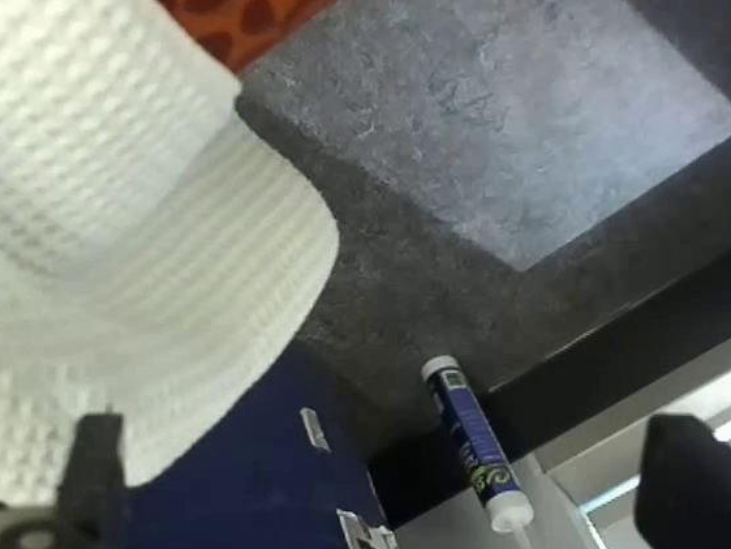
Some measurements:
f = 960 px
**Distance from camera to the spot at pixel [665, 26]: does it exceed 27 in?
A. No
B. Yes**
B

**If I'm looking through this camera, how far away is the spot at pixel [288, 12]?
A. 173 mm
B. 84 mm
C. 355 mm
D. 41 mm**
A

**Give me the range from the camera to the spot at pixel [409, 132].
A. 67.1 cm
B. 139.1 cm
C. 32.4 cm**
B

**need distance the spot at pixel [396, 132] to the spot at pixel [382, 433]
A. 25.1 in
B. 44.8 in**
A

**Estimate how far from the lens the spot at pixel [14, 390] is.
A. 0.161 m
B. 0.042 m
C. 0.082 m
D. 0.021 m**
A

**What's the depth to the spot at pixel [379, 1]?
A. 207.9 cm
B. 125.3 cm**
B

